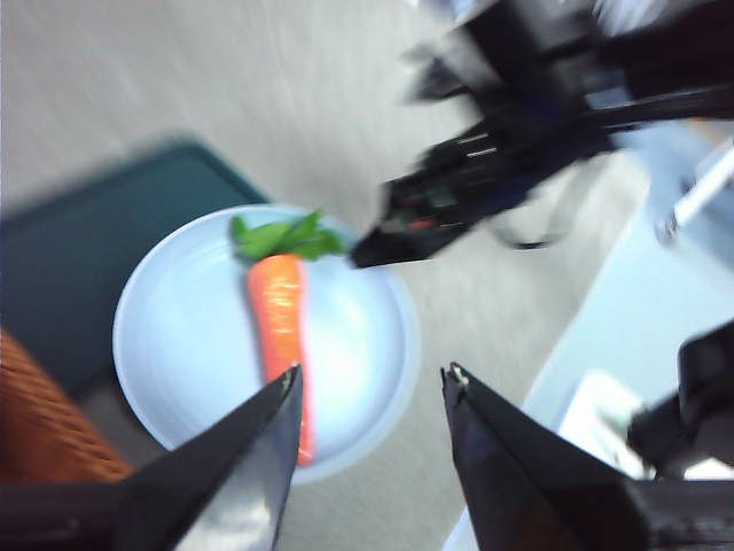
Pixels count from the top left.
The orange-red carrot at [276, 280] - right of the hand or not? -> no
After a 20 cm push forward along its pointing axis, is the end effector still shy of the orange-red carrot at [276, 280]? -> yes
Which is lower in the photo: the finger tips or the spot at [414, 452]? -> the spot at [414, 452]
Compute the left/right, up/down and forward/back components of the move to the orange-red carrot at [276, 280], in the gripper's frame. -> left 7.7 cm, then down 7.3 cm, then forward 26.3 cm
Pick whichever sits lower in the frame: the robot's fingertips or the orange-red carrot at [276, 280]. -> the robot's fingertips
